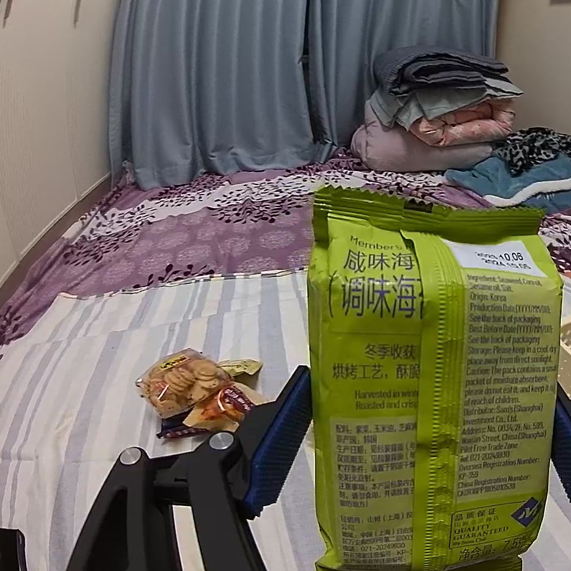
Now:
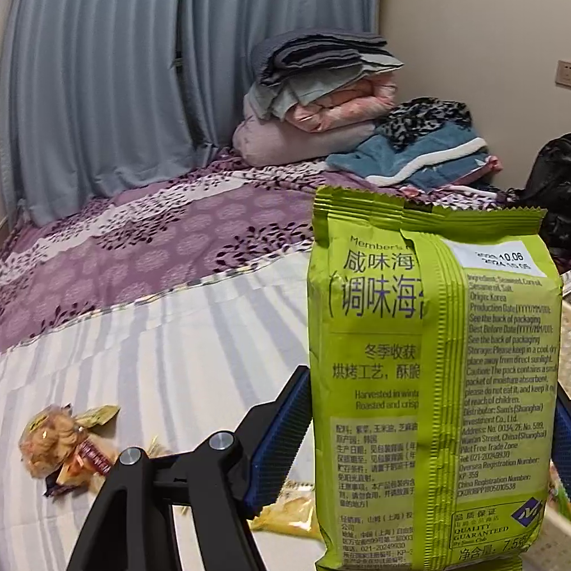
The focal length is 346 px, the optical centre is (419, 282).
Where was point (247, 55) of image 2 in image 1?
[370, 63]
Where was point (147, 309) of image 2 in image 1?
[276, 282]
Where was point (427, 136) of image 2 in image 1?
[542, 165]
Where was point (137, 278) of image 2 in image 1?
[261, 253]
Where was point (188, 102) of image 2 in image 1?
[312, 99]
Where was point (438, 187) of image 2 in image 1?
[550, 215]
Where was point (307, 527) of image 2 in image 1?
hidden
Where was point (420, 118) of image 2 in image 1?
[537, 146]
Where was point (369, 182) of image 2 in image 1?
[486, 200]
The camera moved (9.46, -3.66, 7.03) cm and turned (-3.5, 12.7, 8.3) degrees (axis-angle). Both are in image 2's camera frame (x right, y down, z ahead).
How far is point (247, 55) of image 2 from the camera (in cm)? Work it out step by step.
Same point in image 1: (370, 63)
Lens distortion: too large to triangulate
Depth ~ 117.3 cm
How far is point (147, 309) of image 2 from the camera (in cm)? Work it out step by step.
Same point in image 1: (276, 282)
Lens distortion: too large to triangulate
Depth ~ 51.2 cm
